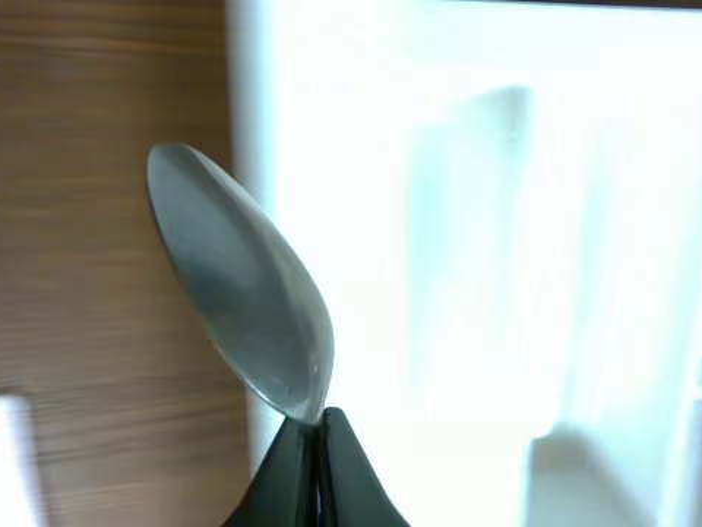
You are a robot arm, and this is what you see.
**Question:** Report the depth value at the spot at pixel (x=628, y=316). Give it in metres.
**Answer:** 0.218 m.

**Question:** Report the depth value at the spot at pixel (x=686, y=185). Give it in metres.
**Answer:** 0.193 m.

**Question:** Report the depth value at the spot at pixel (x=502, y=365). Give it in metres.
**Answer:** 0.232 m.

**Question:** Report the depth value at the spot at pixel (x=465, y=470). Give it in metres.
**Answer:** 0.240 m.

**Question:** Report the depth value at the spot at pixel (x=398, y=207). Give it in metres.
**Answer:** 0.206 m.

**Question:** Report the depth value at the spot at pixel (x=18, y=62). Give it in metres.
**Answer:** 0.163 m.

